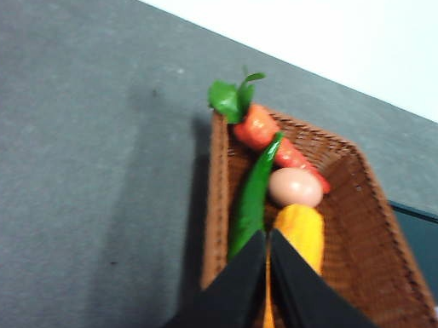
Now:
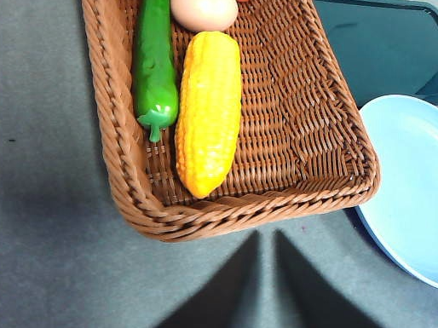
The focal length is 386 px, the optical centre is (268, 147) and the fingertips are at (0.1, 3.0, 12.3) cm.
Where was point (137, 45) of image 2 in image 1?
[238, 205]
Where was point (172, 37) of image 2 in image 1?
[263, 208]
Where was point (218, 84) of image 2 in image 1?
[305, 246]
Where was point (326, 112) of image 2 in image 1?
[401, 302]
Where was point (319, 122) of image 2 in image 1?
[394, 311]
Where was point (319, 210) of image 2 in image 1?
out of view
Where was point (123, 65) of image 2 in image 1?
[226, 216]
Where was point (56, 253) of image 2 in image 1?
out of view
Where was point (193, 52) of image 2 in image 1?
[284, 217]
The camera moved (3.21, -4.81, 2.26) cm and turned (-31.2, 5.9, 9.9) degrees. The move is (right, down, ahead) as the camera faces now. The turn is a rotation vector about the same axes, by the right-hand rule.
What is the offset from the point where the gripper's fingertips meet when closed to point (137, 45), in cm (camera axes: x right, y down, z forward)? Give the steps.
Same point in image 1: (238, 205)
Lens distortion: small
Corrected for the turn = (238, 205) rotated by (31.2, -5.9, -9.9) degrees = (185, -5)
Disparity in y = -5 - 45 = -50 px
Pixels from centre = -5 - 147 = -152 px
Depth = (focal length · move down - pixels from centre · move ahead) / disparity = (386 · (-4.81) - (-152) · 2.26) / (-50) = (-1856.66 - (-343.52)) / (-50) = -1513.14 / (-50) = 30.3 cm
Right of the camera = (x - centre x) · depth / focal length = (137 - 268) · 30.3 / 386 = -10.3 cm
Down from the camera = (y - centre y) · depth / focal length = (45 - 147) · 30.3 / 386 = -8.0 cm
From the fingertips = (right, down, depth) - fingertips = (-10.3, -8.0, 30.3) - (0.1, 3.0, 12.3) = (-10.4, -11.0, 18.0) cm
Between the fingers? no
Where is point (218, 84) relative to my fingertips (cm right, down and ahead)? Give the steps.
Same point in image 1: (305, 246)
Lens distortion: small
Corrected for the turn = (305, 246) rotated by (31.2, -5.9, -9.9) degrees = (262, 27)
Disparity in y = 27 - 84 = -57 px
Pixels from centre = 27 - 147 = -120 px
Depth = (focal length · move down - pixels from centre · move ahead) / disparity = (386 · (-4.81) - (-120) · 2.26) / (-57) = (-1856.66 - (-271.2)) / (-57) = -1585.46 / (-57) = 27.8 cm
Right of the camera = (x - centre x) · depth / focal length = (218 - 268) · 27.8 / 386 = -3.6 cm
Down from the camera = (y - centre y) · depth / focal length = (84 - 147) · 27.8 / 386 = -4.5 cm
From the fingertips = (right, down, depth) - fingertips = (-3.6, -4.5, 27.8) - (0.1, 3.0, 12.3) = (-3.7, -7.5, 15.5) cm
Between the fingers? no
